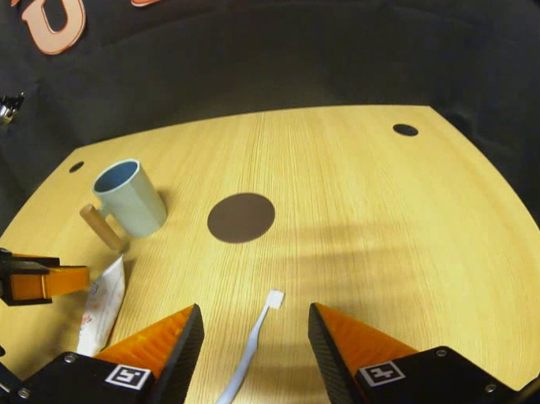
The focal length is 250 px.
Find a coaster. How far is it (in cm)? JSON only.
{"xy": [240, 217], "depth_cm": 29.7}
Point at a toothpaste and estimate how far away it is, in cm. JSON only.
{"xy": [102, 305], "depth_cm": 21.8}
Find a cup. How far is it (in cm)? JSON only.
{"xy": [131, 198], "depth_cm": 26.3}
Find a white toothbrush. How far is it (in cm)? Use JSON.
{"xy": [245, 360], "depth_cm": 17.1}
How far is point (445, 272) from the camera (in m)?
0.187
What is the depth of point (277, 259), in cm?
24.6
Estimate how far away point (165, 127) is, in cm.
57.9
